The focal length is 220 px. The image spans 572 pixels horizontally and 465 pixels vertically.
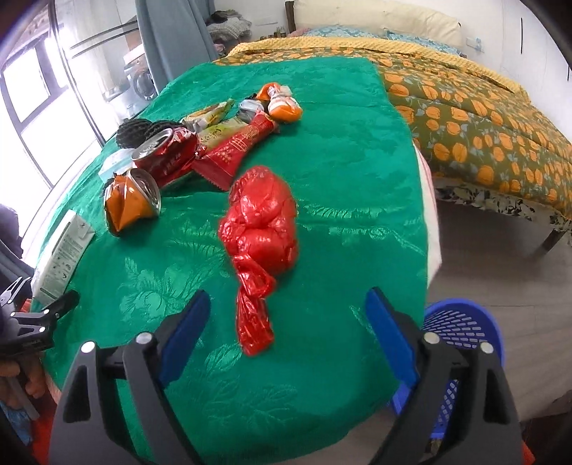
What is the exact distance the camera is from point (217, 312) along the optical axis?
0.130 m

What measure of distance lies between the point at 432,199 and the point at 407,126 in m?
0.124

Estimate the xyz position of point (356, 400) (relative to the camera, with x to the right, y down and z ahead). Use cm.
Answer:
(3.9, 9.1, 9.3)

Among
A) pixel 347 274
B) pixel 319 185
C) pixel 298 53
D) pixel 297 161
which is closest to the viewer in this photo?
pixel 347 274

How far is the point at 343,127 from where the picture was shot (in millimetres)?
244

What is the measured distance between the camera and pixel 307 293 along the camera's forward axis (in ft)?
0.428

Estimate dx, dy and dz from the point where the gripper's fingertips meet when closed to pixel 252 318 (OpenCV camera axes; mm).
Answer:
(-20, 8, -15)

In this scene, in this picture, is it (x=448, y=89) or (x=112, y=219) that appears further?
(x=448, y=89)

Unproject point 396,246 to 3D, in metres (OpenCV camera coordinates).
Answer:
(0.073, 0.007, 0.135)

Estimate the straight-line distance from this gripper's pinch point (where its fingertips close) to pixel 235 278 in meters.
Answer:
0.039

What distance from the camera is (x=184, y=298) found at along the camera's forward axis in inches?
5.42

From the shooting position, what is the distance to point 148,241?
0.172 metres

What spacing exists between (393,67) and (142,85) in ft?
8.594

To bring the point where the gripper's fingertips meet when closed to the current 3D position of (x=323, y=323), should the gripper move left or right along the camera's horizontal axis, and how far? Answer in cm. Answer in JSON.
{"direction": "right", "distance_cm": 1.9}

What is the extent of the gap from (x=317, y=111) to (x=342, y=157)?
0.421ft

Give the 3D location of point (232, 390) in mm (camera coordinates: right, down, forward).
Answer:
(-31, 87, 100)

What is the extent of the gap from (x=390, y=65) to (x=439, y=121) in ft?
1.021

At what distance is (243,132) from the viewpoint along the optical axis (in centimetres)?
21.1

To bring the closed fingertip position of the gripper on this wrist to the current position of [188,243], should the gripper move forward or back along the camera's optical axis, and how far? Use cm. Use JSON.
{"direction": "forward", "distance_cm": 3.6}

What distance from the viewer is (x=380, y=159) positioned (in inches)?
7.65

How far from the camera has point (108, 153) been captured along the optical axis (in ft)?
1.180

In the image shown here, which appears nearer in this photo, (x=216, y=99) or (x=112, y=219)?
(x=112, y=219)

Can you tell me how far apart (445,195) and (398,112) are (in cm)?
40.6

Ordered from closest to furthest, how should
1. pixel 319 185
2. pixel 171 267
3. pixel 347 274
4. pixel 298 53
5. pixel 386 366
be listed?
1. pixel 386 366
2. pixel 347 274
3. pixel 171 267
4. pixel 319 185
5. pixel 298 53

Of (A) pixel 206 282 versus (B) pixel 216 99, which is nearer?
(A) pixel 206 282

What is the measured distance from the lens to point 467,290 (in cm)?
51.7

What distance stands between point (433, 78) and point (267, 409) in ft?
2.489
